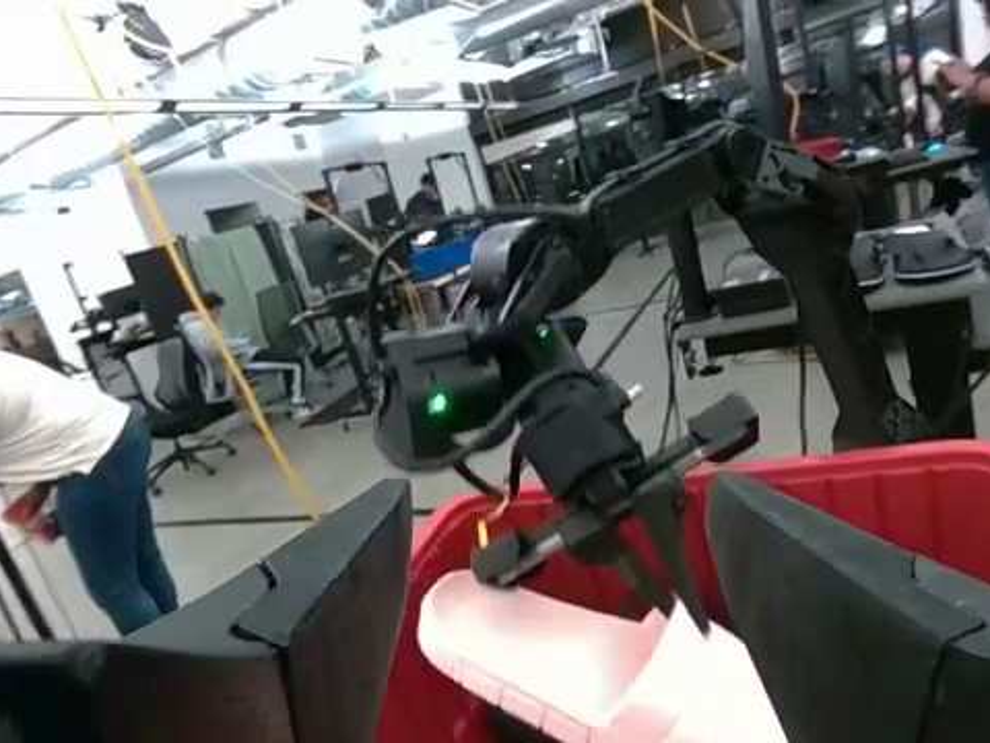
Operator: How far does the hand need to go straight ahead to be even with the bin @ 982,506, in inches? A rough figure will do. Leave out the unit.
Robot: 11
Operator: What planar nudge makes the fingers point straight at the bin @ 982,506, in inches? A rough figure will do.
Robot: 12 right; 7 down
